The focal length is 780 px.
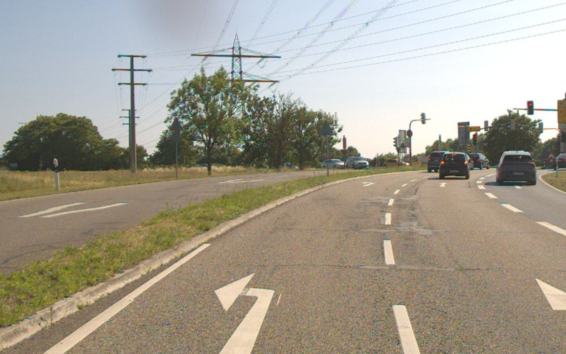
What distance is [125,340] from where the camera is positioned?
6.49 metres

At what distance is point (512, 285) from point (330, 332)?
10.8 ft

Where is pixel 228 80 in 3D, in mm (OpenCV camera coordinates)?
(-3808, -6483, 55047)

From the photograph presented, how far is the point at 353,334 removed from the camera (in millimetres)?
6813

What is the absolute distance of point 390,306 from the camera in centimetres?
782

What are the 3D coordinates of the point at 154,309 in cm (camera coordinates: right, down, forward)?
(-125, 123, 772)

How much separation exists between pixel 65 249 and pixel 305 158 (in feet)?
208

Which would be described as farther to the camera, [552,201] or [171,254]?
[552,201]

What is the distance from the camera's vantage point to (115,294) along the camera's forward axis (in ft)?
28.2

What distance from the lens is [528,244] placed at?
518 inches

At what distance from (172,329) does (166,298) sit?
1.43 metres

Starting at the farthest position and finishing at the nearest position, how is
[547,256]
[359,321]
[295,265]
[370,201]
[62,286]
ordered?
[370,201] > [547,256] > [295,265] > [62,286] > [359,321]

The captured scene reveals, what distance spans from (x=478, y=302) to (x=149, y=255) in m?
4.59

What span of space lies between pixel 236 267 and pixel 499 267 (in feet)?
11.6

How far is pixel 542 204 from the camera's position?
23220mm

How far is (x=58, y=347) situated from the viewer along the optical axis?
6328 millimetres

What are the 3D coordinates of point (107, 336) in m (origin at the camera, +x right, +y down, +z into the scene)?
(-1.45, 1.26, 6.57)

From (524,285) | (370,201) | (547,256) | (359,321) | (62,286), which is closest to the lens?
(359,321)

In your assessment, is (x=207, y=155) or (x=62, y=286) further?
(x=207, y=155)

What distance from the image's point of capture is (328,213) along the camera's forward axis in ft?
63.9

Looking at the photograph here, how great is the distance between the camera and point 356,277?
9582 millimetres

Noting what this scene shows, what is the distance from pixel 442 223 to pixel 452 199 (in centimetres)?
788

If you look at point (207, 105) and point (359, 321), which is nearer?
point (359, 321)
